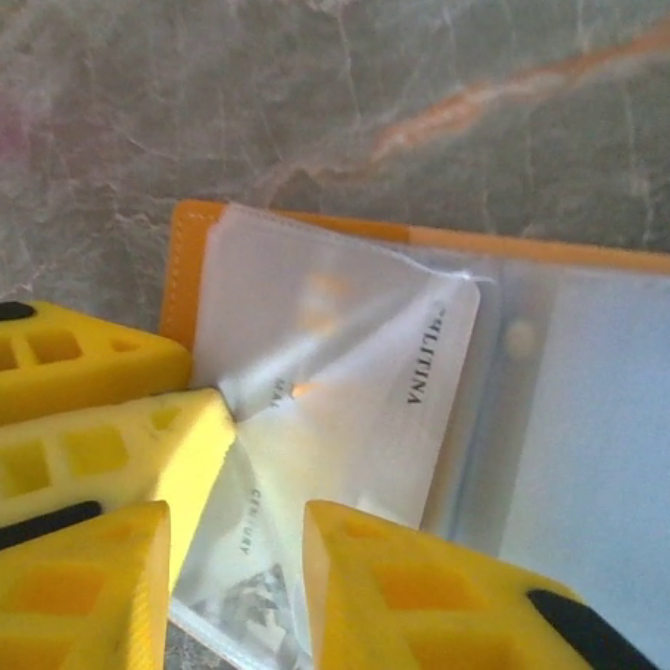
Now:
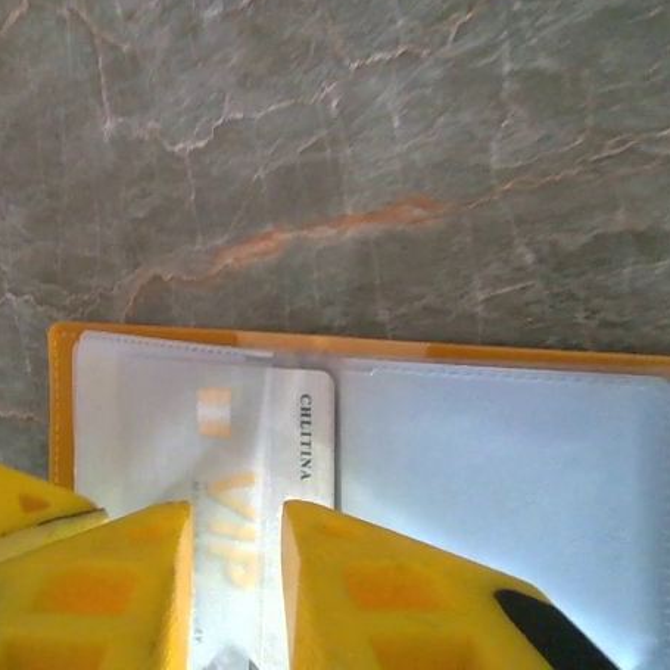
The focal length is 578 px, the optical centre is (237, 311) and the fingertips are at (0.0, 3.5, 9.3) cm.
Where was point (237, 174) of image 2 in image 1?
[412, 24]
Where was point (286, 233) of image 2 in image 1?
[484, 91]
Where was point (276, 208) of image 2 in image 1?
[468, 60]
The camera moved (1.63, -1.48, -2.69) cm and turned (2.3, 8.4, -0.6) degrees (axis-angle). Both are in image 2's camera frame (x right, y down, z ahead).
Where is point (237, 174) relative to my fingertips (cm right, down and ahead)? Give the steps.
In image 1: (412, 24)
Lens distortion: small
Without the rotation = (412, 24) rotated by (-2.3, -8.4, 0.6) degrees = (323, 62)
Parallax in y = 62 - 174 = -112 px
Pixels from centre = 62 - 311 = -249 px
Depth = (focal length * move down - pixels from centre * move ahead) / parallax = (578 * (-1.48) - (-249) * (-2.69)) / (-112) = (-855.44 - 669.81) / (-112) = -1525.25 / (-112) = 13.6 cm
Right of the camera = (x - centre x) * depth / focal length = (237 - 237) * 13.6 / 578 = 0.0 cm
Down from the camera = (y - centre y) * depth / focal length = (174 - 311) * 13.6 / 578 = -3.2 cm
Offset = (right, down, depth) - fingertips = (0.0, -3.2, 13.6) - (0.0, 3.5, 9.3) = (0.0, -6.7, 4.3) cm
Between the fingers? no
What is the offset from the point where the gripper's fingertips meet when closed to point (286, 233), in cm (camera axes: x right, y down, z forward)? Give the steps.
In image 1: (484, 91)
Lens distortion: small
Without the rotation = (484, 91) rotated by (-2.3, -8.4, 0.6) degrees = (388, 129)
Parallax in y = 129 - 233 = -104 px
Pixels from centre = 129 - 311 = -182 px
Depth = (focal length * move down - pixels from centre * move ahead) / parallax = (578 * (-1.48) - (-182) * (-2.69)) / (-104) = (-855.44 - 489.58) / (-104) = -1345.02 / (-104) = 12.9 cm
Right of the camera = (x - centre x) * depth / focal length = (286 - 237) * 12.9 / 578 = 1.1 cm
Down from the camera = (y - centre y) * depth / focal length = (233 - 311) * 12.9 / 578 = -1.7 cm
Offset = (right, down, depth) - fingertips = (1.1, -1.7, 12.9) - (0.0, 3.5, 9.3) = (1.1, -5.2, 3.6) cm
Between the fingers? no
